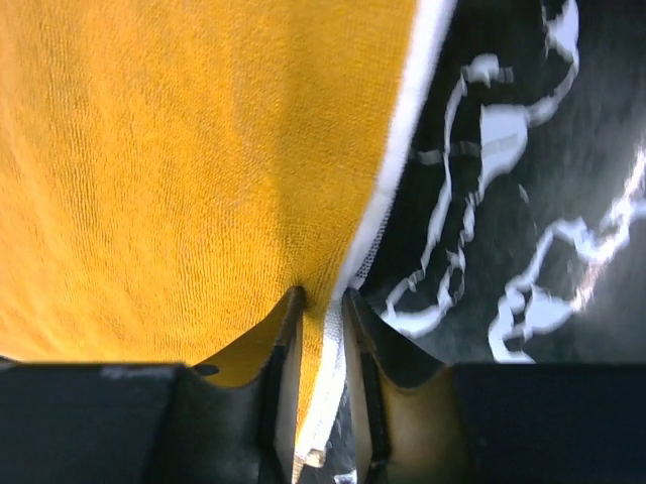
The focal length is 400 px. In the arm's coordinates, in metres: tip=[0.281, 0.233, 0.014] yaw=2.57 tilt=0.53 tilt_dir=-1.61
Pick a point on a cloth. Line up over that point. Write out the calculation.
Cloth: at (203, 153)
Going straight down, the gripper lands at: (323, 295)
Offset right in the picture ~ -0.043 m
Offset up in the picture ~ 0.052 m
Picture right, in the arm's axes = (cos(yaw), sin(yaw)) = (cos(2.57), sin(2.57)) = (-0.841, 0.541)
Picture up, in the arm's axes = (-sin(yaw), cos(yaw)) = (-0.541, -0.841)
Move = offset right * picture right + offset up * picture up = -0.043 * (-0.841, 0.541) + 0.052 * (-0.541, -0.841) = (0.008, -0.067) m
Target = tip + move = (0.281, 0.233) + (0.008, -0.067) = (0.289, 0.166) m
Distance to move = sqrt(0.008**2 + (-0.067)**2) = 0.067 m
Already lined up (within 0.02 m)? 0.067 >= 0.02, so no
